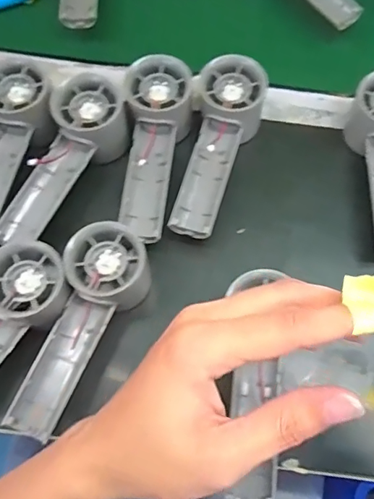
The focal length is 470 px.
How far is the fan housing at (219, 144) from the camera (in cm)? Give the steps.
Opposite edges: (239, 54), (199, 240)
Actual size ~ 16.7 cm
Size in the image = sqrt((239 - 199)**2 + (240 - 54)**2) = 190 px
Distance = focal length * actual size / size in the image = 470 * 16.7 / 190 = 41.3 cm
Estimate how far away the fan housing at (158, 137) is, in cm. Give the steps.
Opposite edges: (160, 54), (151, 244)
Actual size ~ 16.5 cm
Size in the image = sqrt((160 - 151)**2 + (244 - 54)**2) = 190 px
Distance = focal length * actual size / size in the image = 470 * 16.5 / 190 = 40.8 cm
